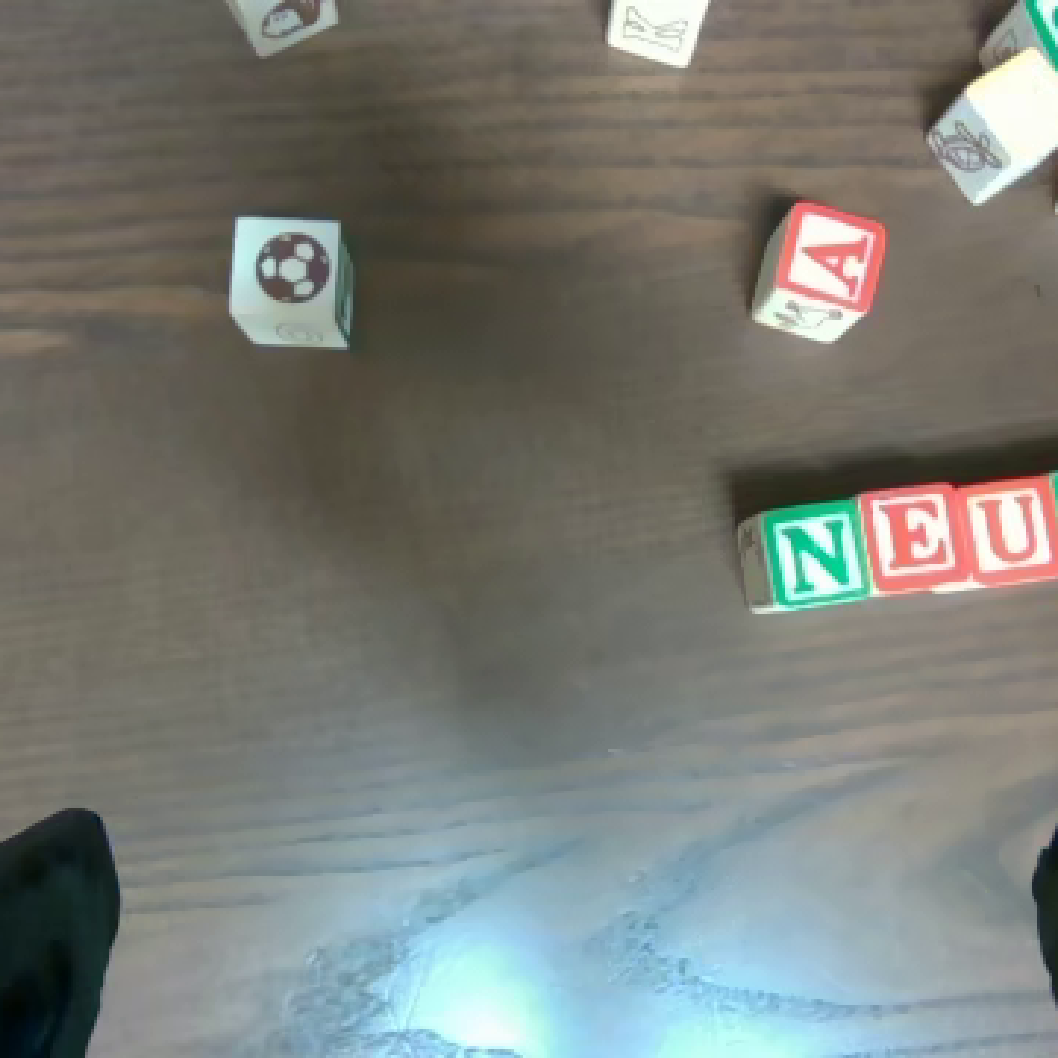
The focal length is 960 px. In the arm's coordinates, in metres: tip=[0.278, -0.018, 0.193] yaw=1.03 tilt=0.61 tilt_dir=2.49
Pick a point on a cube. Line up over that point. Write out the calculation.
Cube: at (1015, 116)
Going straight down, the gripper lands at: (513, 738)
Gap right in the picture ~ 0.150 m
Gap up in the picture ~ 0.193 m
Picture right, in the arm's axes = (cos(yaw), sin(yaw)) = (cos(1.03), sin(1.03)) = (0.515, 0.857)
Picture up, in the arm's axes = (-sin(yaw), cos(yaw)) = (-0.857, 0.515)
Move = gap right * picture right + gap up * picture up = 0.150 * (0.515, 0.857) + 0.193 * (-0.857, 0.515) = (-0.088, 0.228) m
Target = tip + move = (0.278, -0.018) + (-0.088, 0.228) = (0.190, 0.210) m
Distance to move = sqrt((-0.088)**2 + 0.228**2) = 0.244 m
Already lined up (within 0.02 m)? 0.244 >= 0.02, so no
